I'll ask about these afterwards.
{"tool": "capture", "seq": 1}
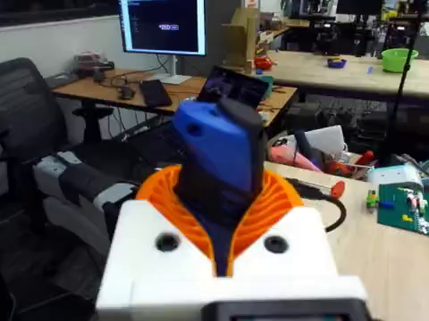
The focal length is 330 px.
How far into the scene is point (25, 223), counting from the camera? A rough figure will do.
7ft.
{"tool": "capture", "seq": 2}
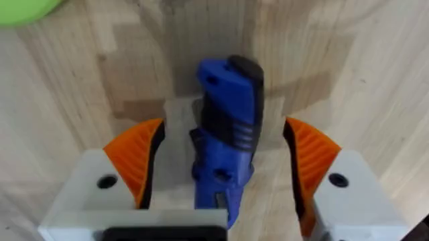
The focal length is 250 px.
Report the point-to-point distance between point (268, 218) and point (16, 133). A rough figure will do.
1ft.
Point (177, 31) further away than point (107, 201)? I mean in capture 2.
Yep.
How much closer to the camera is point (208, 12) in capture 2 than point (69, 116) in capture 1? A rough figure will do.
7ft.
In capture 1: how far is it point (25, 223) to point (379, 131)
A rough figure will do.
9ft.
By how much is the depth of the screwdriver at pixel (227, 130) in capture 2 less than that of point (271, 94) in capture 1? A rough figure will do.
5ft.
